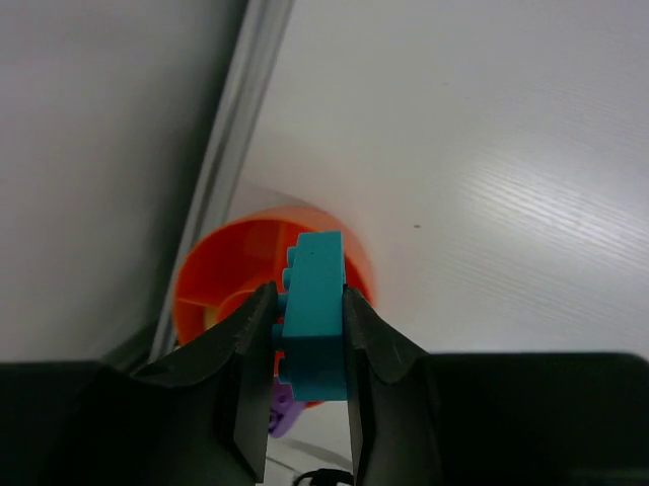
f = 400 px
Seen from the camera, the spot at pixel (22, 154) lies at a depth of 255 millimetres.
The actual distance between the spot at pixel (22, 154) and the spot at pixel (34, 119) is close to 24 millimetres.
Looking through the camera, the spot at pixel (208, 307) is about 310 millimetres away.
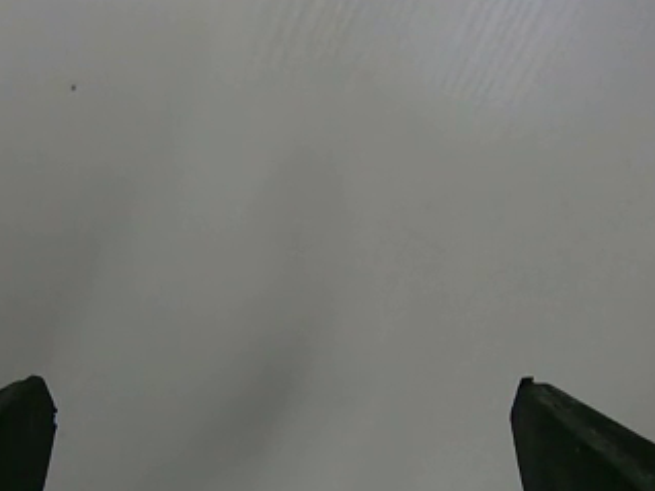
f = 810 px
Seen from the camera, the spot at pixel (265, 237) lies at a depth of 268 millimetres.
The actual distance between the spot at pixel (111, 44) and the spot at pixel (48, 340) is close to 96 millimetres.
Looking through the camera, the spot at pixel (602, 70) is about 281 millimetres away.
